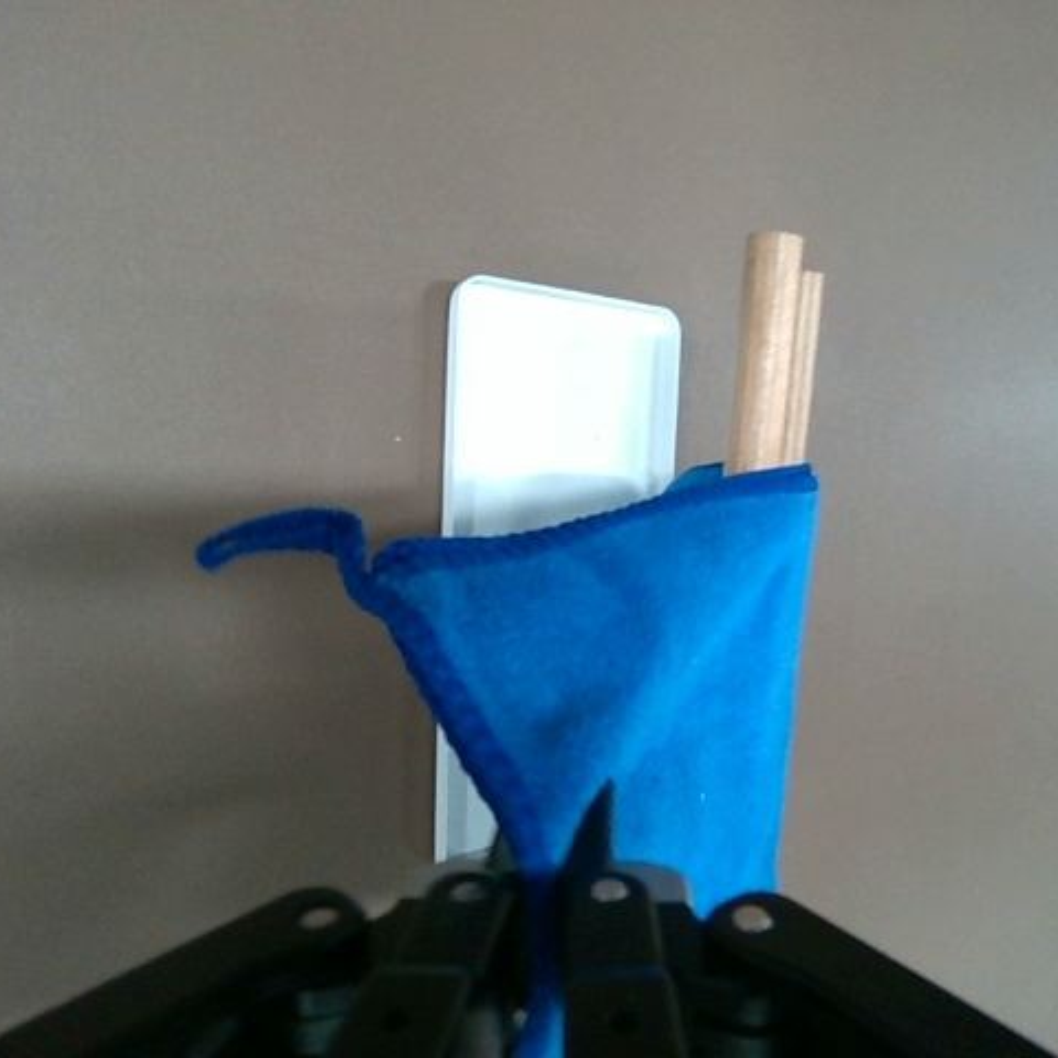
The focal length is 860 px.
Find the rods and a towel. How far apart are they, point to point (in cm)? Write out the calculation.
Rods: pixel (774, 364), depth ≈ 24.2 cm
Towel: pixel (631, 662), depth ≈ 17.4 cm
Difference across the image ≈ 8.5 cm
Depth difference = 24.2 - 17.4 = 6.8 cm
Total distance = sqrt(difference across the image^2 + depth difference^2) = sqrt(8.5^2 + 6.8^2) = 10.9 cm
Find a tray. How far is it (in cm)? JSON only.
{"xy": [565, 397], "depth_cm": 35.1}
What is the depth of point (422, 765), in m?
0.33
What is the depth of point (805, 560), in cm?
24.9
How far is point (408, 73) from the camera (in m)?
0.30
